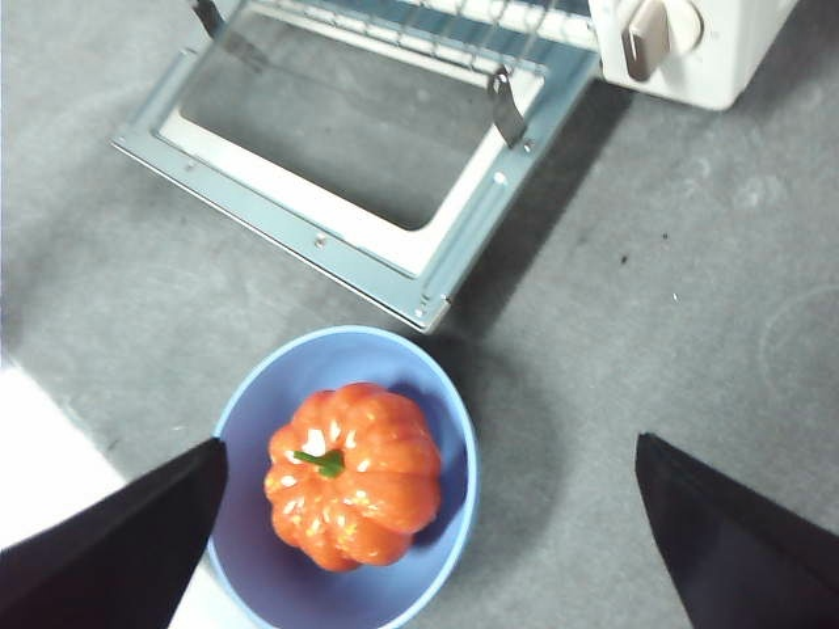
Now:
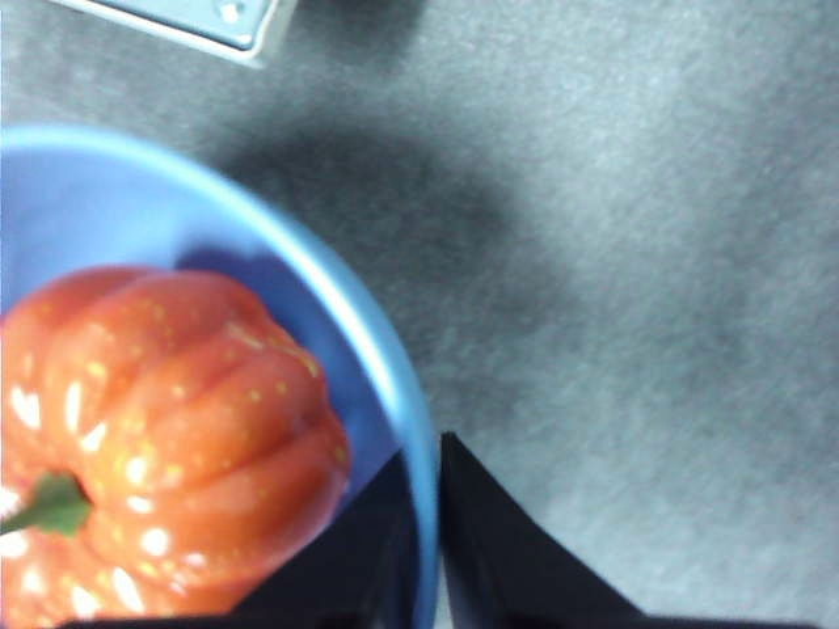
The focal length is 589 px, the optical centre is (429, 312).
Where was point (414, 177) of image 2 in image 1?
[480, 387]
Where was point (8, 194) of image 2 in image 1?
[305, 362]
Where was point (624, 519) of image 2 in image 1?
[553, 586]
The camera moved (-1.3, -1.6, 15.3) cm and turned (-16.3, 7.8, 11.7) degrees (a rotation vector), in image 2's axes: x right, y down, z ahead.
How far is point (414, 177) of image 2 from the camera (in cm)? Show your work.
Match in image 1: (480, 387)
Lens distortion: small
Without the rotation = (480, 387) rotated by (16.3, -7.8, -11.7) degrees = (397, 215)
Disparity in y = 215 - 177 = 38 px
Pixels from centre = 215 - 312 = -97 px
Depth = (focal length * move down - pixels from centre * move ahead) / disparity = (589 * (-1.6) - (-97) * 15.3) / 38 = (-942.4 - (-1484.1)) / 38 = 541.7 / 38 = 14.3 cm
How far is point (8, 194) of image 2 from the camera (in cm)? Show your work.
Match in image 1: (305, 362)
Lens distortion: small
Without the rotation = (305, 362) rotated by (16.3, -7.8, -11.7) degrees = (212, 227)
Disparity in x = 212 - 8 = 204 px
Pixels from centre = 212 - 429 = -217 px
Depth = (focal length * move right - pixels from centre * move ahead) / disparity = (589 * (-1.3) - (-217) * 15.3) / 204 = (-765.7 - (-3320.1)) / 204 = 2554.4 / 204 = 12.5 cm
